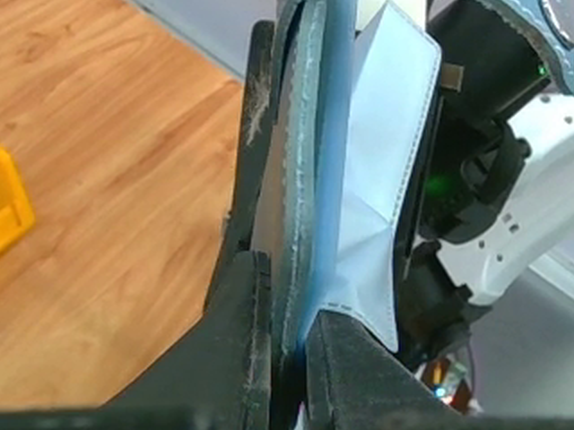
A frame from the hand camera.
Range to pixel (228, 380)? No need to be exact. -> Roughly 9 cm.
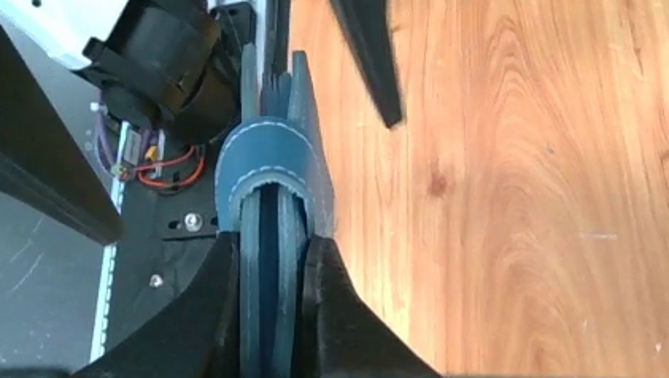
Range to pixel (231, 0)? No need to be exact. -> Roughly 57 cm.
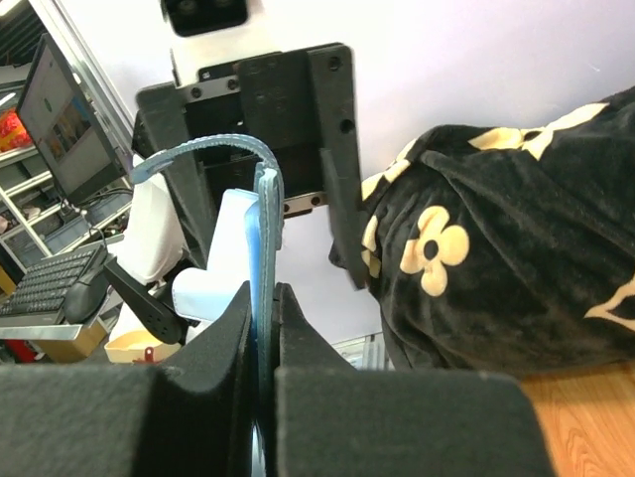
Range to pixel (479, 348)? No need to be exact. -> Roughly 55 cm.
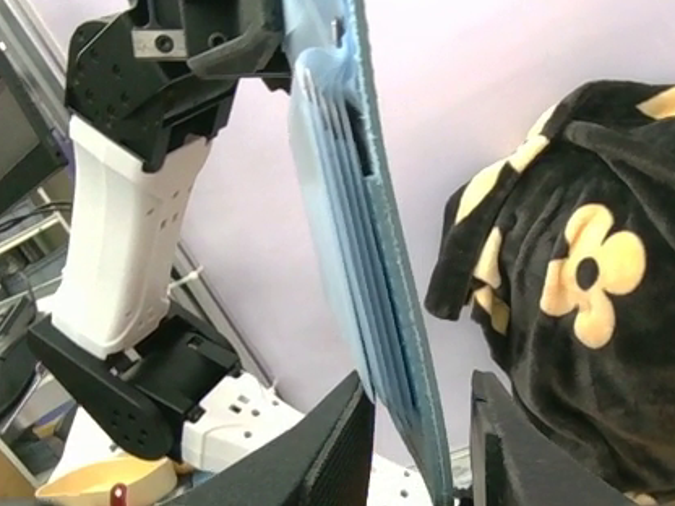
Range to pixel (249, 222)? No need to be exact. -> Roughly 75 cm.
